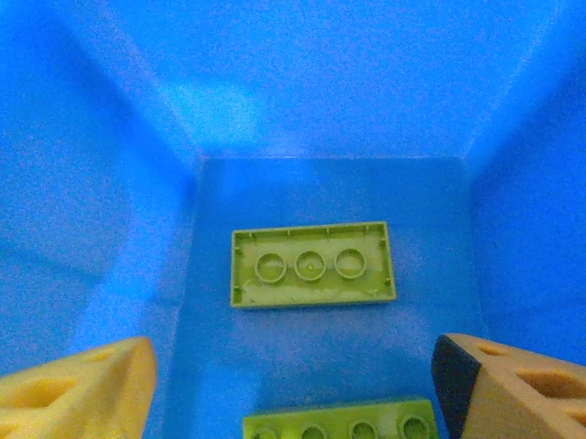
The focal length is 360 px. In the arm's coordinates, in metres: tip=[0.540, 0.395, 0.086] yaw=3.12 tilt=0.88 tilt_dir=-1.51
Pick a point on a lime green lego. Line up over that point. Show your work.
Lime green lego: at (339, 262)
Spot straight below the gripper: (308, 364)
Gap right in the picture: about 0.014 m
Gap up in the picture: about 0.039 m
Picture right, in the arm's axes = (cos(yaw), sin(yaw)) = (cos(3.12), sin(3.12)) = (-1.000, 0.022)
Picture up, in the arm's axes = (-sin(yaw), cos(yaw)) = (-0.022, -1.000)
Move = gap right * picture right + gap up * picture up = 0.014 * (-1.000, 0.022) + 0.039 * (-0.022, -1.000) = (-0.015, -0.039) m
New position = tip + move = (0.540, 0.395) + (-0.015, -0.039) = (0.525, 0.356) m
Distance to move = sqrt((-0.015)^2 + (-0.039)^2) = 0.042 m
Already lined up (within 0.02 m)? 0.042 >= 0.02, so no
